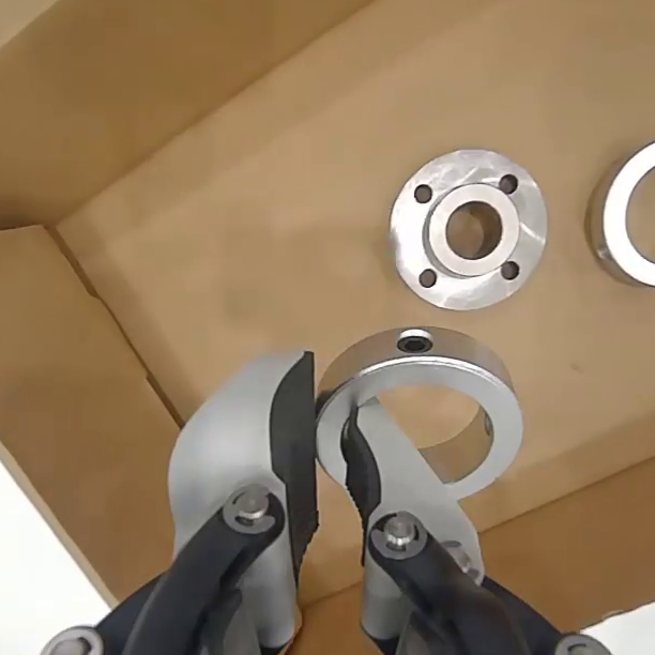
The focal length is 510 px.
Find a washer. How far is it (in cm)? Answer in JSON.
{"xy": [480, 181], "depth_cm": 17.8}
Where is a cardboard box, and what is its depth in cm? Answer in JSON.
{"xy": [166, 75], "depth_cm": 16.5}
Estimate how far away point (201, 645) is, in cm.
6.8
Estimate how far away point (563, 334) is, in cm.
19.6
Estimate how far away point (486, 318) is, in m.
0.197
